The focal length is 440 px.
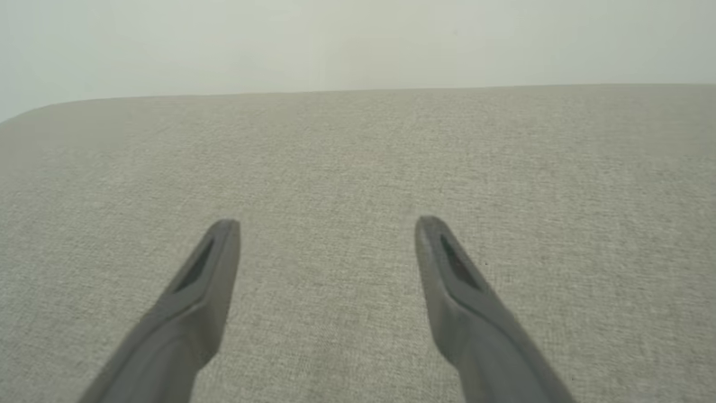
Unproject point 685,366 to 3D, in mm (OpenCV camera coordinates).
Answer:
(115, 58, 151)

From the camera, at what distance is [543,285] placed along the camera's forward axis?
0.614 ft

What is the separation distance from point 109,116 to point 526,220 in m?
0.44

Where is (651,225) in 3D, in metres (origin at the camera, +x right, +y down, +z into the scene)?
(0.137, 0.011, 0.206)

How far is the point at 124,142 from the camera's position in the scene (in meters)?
0.38

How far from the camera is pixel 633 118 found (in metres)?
0.29

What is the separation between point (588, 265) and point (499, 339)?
13.7 centimetres

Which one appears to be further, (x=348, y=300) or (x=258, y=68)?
(x=258, y=68)

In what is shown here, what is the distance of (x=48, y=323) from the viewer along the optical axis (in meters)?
0.21

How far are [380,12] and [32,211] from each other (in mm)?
436

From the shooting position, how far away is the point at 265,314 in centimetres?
19.6

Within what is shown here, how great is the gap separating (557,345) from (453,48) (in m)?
0.46

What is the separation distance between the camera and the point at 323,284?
0.20 meters

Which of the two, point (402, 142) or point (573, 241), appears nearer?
point (573, 241)

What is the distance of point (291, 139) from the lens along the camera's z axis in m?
0.33

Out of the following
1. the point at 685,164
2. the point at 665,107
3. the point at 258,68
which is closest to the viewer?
the point at 685,164

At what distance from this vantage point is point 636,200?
0.22m

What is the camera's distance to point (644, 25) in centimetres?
47.8

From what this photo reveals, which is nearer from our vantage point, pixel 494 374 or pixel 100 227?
pixel 494 374

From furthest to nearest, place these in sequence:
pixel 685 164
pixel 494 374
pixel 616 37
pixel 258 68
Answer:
pixel 258 68
pixel 616 37
pixel 685 164
pixel 494 374

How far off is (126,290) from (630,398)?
22.7 centimetres

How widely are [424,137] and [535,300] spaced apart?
15.6 centimetres

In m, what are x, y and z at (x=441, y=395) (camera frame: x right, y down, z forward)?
(0.030, 0.070, 0.156)
